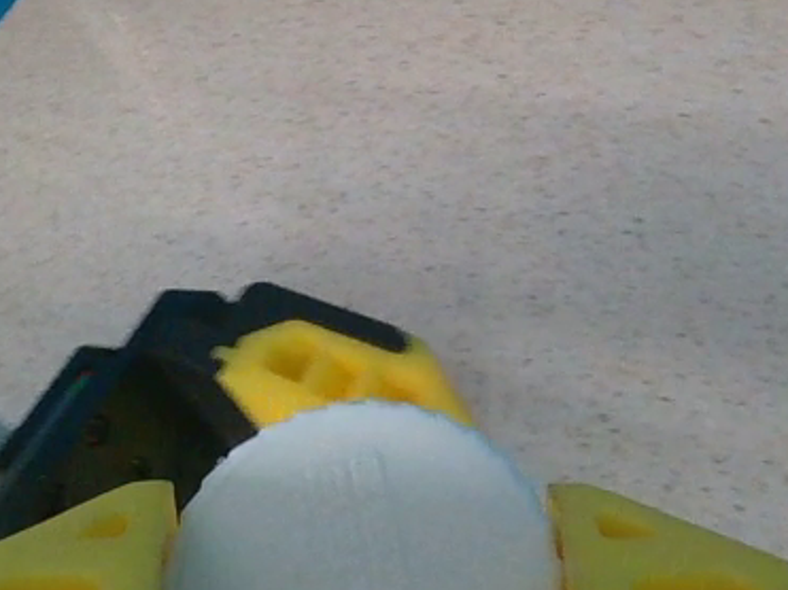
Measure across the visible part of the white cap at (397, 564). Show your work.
Actual size: about 3.5 cm
Edges: (168, 564), (559, 564)
Size in the image = 559 - 168 = 391 px
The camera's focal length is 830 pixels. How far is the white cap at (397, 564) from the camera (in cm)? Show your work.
Depth = focal length * actual size / size in the image = 830 * 3.5 / 391 = 7.4 cm
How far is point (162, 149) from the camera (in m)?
0.581
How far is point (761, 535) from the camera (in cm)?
32.4
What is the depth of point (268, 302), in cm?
17.8
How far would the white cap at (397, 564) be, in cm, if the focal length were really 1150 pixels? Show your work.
Depth = focal length * actual size / size in the image = 1150 * 3.5 / 391 = 10.3 cm
